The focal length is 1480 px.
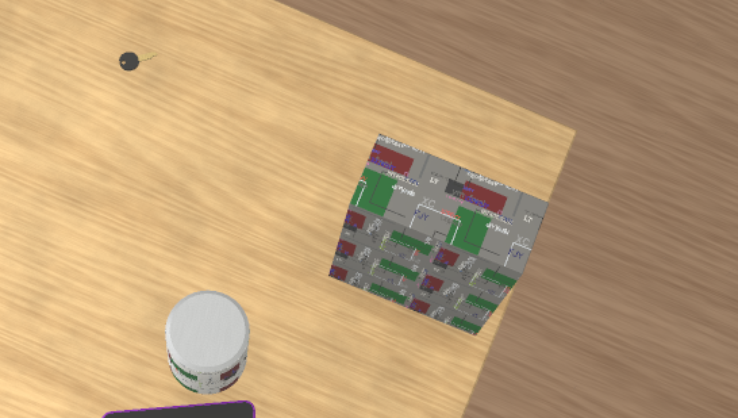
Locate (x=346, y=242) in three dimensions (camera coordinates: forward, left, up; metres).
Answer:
(1.323, 0.020, -0.030)

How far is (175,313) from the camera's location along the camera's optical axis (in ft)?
4.266

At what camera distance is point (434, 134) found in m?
1.497

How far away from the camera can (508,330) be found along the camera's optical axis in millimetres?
2216

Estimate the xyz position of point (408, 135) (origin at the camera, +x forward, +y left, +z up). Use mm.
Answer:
(1493, -40, 74)

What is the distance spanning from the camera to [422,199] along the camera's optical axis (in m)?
1.231

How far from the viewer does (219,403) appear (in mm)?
1382

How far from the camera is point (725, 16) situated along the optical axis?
7.935 ft

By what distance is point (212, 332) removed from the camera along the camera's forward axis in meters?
1.299

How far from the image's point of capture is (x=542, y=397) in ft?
7.184

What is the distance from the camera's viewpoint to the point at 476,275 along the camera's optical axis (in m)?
1.268
